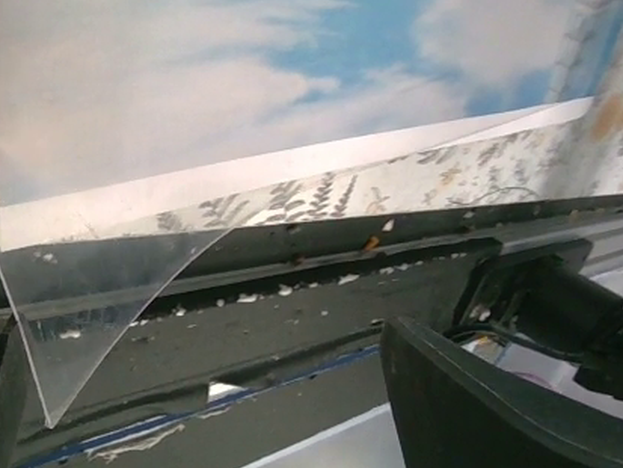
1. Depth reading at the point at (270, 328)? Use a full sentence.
From where the picture was taken, the point at (270, 328) is about 32.0 centimetres away.
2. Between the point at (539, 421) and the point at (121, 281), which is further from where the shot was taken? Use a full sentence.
Of the point at (121, 281) and the point at (539, 421), the one with the larger depth is the point at (121, 281).
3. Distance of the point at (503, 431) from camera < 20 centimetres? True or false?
True
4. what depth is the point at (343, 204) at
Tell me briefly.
The camera depth at the point at (343, 204) is 31.3 centimetres.
